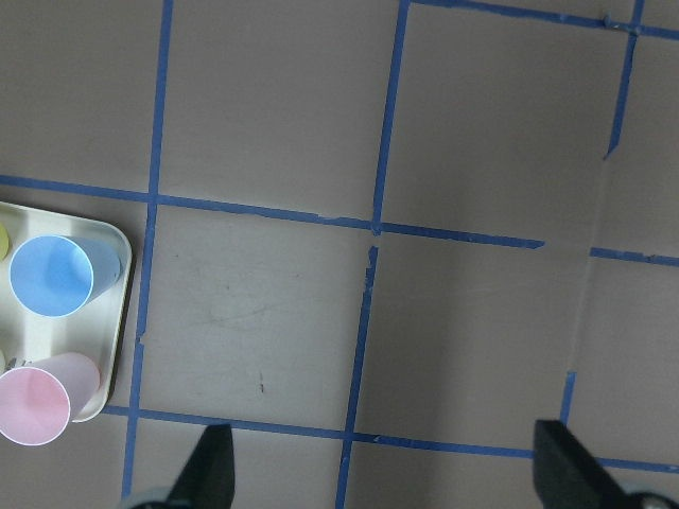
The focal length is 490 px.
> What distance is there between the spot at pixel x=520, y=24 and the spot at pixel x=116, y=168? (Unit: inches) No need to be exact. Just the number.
18
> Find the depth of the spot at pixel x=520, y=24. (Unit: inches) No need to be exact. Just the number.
20
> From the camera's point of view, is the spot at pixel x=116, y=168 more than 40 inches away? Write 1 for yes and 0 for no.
0
